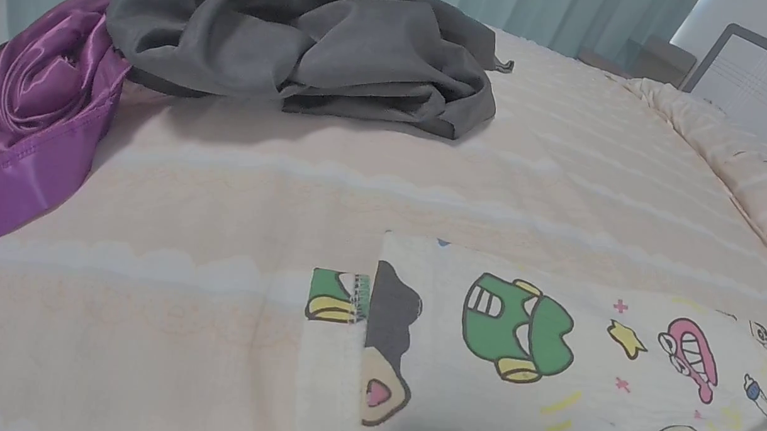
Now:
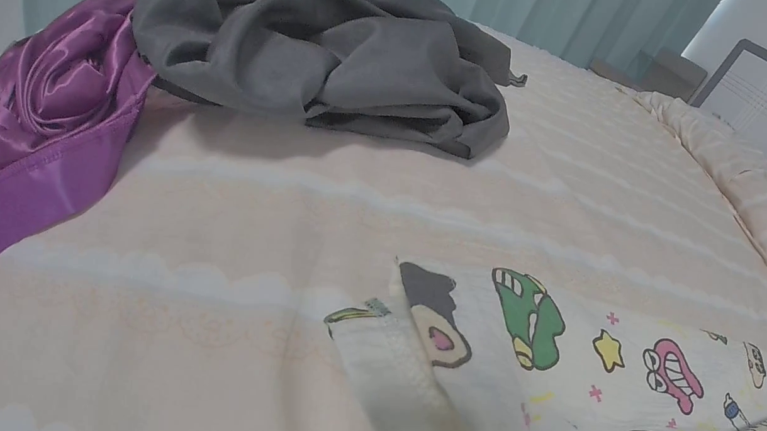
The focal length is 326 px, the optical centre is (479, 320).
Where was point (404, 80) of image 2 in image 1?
[381, 57]
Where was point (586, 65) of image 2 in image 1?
[574, 54]
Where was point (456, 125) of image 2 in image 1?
[438, 102]
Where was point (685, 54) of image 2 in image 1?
[674, 41]
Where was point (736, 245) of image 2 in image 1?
[734, 226]
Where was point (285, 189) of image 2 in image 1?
[259, 173]
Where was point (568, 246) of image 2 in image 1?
[561, 224]
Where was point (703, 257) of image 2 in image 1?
[702, 237]
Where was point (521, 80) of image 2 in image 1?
[507, 66]
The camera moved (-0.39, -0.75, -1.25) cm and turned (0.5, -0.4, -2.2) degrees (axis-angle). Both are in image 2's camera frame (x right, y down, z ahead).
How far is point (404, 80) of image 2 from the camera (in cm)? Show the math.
Match in image 1: (381, 57)
Lens distortion: too large to triangulate
Depth ≈ 16.4 cm
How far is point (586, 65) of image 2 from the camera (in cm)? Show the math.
Match in image 1: (574, 54)
Lens distortion: too large to triangulate
Depth ≈ 120.3 cm
